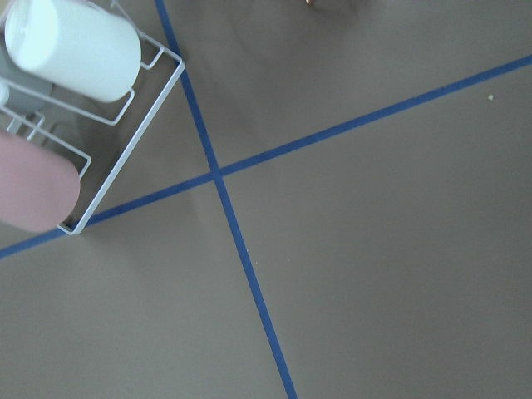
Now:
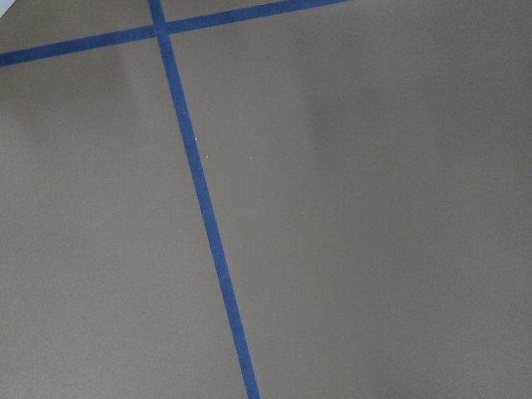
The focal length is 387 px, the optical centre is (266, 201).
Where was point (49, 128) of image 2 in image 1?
[147, 253]
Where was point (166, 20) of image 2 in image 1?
[219, 167]
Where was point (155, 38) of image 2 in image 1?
[213, 181]
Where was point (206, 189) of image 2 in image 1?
[258, 286]
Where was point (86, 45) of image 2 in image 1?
[167, 192]
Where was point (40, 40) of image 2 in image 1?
[137, 193]
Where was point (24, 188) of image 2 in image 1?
[133, 296]
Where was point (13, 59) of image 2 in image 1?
[121, 208]
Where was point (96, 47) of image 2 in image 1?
[173, 193]
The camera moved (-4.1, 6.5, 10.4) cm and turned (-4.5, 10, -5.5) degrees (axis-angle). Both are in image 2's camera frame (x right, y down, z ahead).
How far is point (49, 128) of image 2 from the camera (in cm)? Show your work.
Match in image 1: (147, 253)
Lens distortion: small
Without the rotation = (147, 253) rotated by (4.5, -10, 5.5) degrees = (66, 209)
Parallax in y = 209 - 128 = 81 px
Pixels from centre = 209 - 201 = 8 px
Depth = (focal length · move down - pixels from centre · move ahead) / parallax = (387 · 6.5 - 8 · 10.4) / 81 = (2515.5 - 83.2) / 81 = 2432.3 / 81 = 30.0 cm
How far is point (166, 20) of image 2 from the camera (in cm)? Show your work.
Match in image 1: (219, 167)
Lens distortion: small
Without the rotation = (219, 167) rotated by (4.5, -10, 5.5) degrees = (153, 126)
Parallax in y = 126 - 20 = 106 px
Pixels from centre = 126 - 201 = -75 px
Depth = (focal length · move down - pixels from centre · move ahead) / parallax = (387 · 6.5 - (-75) · 10.4) / 106 = (2515.5 - (-780)) / 106 = 3295.5 / 106 = 31.1 cm
